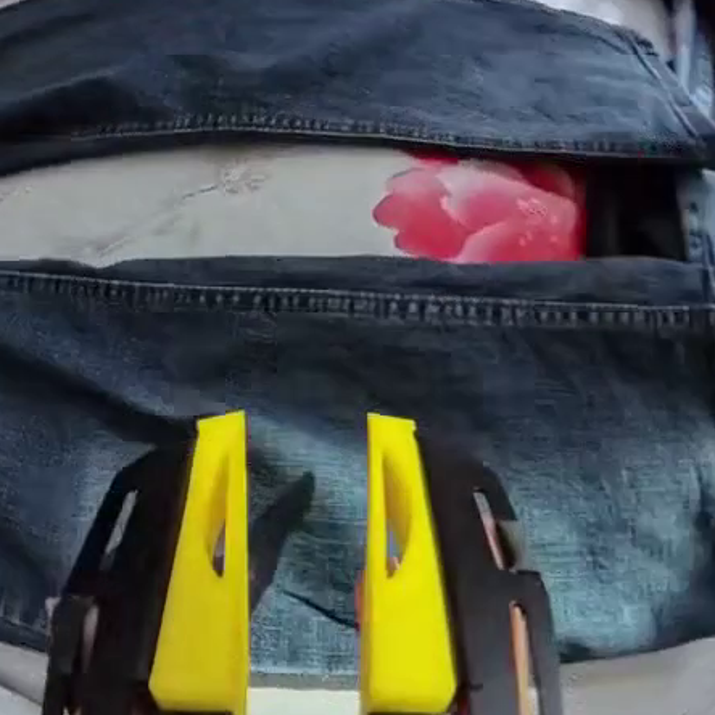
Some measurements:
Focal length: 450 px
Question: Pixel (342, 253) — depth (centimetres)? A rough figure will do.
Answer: Around 29 centimetres.

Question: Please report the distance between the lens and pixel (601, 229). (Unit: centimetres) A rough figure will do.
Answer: Roughly 29 centimetres from the viewpoint.

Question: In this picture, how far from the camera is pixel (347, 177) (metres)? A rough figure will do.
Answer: Depth: 0.30 metres.

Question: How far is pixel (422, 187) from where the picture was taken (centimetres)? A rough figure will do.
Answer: 31 centimetres, roughly.

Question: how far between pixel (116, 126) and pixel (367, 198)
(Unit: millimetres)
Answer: Straight line: 198 millimetres.

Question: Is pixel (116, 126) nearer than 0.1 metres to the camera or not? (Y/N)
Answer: N

